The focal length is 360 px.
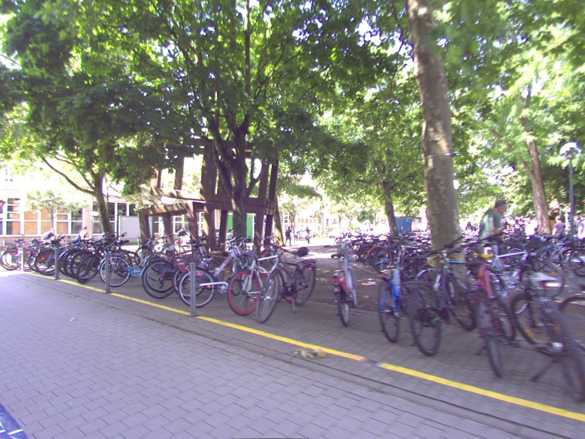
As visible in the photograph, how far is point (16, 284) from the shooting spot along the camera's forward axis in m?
8.75

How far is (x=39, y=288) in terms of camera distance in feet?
26.8

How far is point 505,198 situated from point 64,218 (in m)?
34.0

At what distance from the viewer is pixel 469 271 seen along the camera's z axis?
6.06 m

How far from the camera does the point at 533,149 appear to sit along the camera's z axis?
76.5 feet

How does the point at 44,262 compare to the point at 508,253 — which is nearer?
the point at 508,253

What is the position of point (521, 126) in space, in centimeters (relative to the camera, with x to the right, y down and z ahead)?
(1385, -546, 2274)

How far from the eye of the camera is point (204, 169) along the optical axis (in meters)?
13.1

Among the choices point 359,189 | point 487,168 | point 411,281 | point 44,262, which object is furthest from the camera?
point 487,168

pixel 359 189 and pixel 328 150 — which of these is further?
pixel 359 189

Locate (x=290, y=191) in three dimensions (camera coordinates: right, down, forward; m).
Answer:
(-0.15, -1.76, 23.24)

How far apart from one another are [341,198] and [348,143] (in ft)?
82.2

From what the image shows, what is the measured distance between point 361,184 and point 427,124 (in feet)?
98.2

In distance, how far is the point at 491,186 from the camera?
43.0 meters

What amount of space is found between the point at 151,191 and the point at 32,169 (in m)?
9.53

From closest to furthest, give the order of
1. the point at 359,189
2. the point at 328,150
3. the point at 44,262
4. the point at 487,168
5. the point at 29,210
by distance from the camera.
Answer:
1. the point at 44,262
2. the point at 328,150
3. the point at 29,210
4. the point at 359,189
5. the point at 487,168

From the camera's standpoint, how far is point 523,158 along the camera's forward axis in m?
22.5

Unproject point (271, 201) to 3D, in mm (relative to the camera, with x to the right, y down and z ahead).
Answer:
(-840, -669, 14193)

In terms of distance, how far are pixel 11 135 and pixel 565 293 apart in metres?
16.4

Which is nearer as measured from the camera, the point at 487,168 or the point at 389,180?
the point at 389,180

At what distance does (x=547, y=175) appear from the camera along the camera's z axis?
1070 inches

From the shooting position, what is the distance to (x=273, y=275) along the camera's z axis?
33.2ft

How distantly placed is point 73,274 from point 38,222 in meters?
24.6
